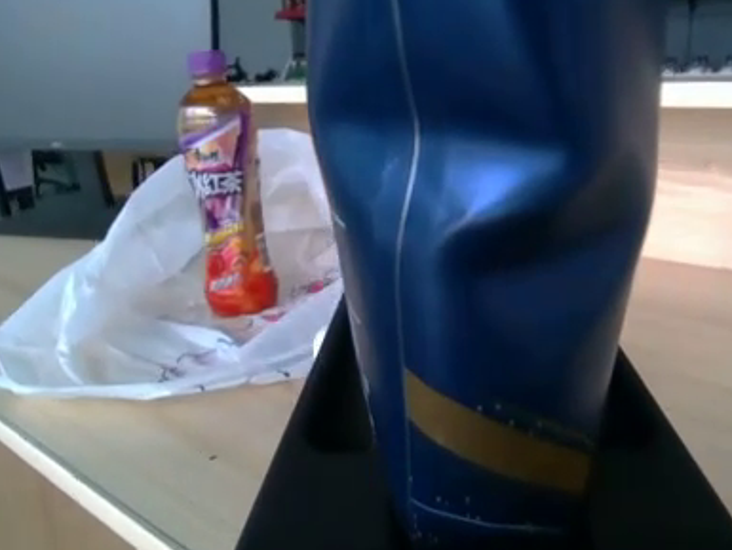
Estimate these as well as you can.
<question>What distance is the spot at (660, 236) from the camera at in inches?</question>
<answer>Roughly 22.8 inches.</answer>
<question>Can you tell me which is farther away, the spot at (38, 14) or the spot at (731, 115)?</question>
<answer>That's the spot at (38, 14).</answer>
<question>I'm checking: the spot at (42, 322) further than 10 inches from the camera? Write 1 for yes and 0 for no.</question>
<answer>1</answer>
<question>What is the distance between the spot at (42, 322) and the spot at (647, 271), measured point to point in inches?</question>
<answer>Straight line: 20.2 inches.</answer>
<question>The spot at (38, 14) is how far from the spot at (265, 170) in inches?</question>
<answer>Straight line: 21.2 inches.</answer>
